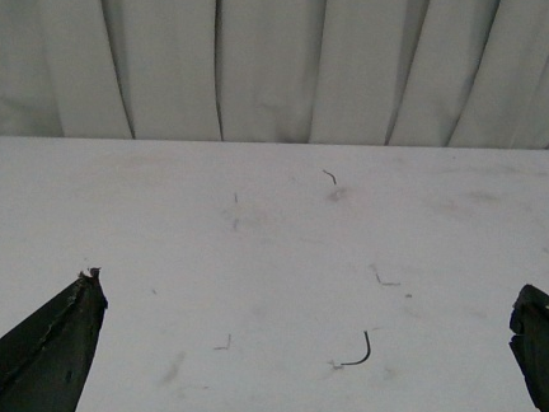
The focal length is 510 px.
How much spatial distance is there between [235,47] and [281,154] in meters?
0.15

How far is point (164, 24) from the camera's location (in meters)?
0.58

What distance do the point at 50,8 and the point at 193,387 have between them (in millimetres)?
448

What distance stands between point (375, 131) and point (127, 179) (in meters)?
0.33

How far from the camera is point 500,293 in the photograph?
48.1cm

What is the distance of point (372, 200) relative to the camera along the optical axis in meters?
0.60

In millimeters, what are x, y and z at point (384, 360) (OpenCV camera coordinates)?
(86, 121, 411)

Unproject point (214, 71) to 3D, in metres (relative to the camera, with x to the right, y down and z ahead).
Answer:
(-0.076, -0.169, 0.629)

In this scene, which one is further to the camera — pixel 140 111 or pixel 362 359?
pixel 140 111

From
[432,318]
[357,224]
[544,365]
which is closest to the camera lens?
[544,365]

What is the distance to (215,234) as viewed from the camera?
53.3cm

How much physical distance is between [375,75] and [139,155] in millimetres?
321

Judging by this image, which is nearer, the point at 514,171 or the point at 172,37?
the point at 172,37

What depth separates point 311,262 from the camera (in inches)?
19.82

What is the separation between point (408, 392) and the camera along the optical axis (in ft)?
1.28

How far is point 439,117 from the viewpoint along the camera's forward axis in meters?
0.67

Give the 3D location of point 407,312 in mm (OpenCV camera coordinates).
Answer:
(116, 92, 455)

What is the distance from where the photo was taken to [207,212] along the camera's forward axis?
564 millimetres

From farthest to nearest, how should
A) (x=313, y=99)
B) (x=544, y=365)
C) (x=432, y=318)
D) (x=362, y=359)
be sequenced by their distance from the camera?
(x=313, y=99) → (x=432, y=318) → (x=362, y=359) → (x=544, y=365)

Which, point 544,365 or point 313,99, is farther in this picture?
point 313,99

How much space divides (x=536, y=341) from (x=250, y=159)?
1.901 feet

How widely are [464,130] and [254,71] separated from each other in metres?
0.29

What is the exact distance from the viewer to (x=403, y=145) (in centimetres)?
71.0
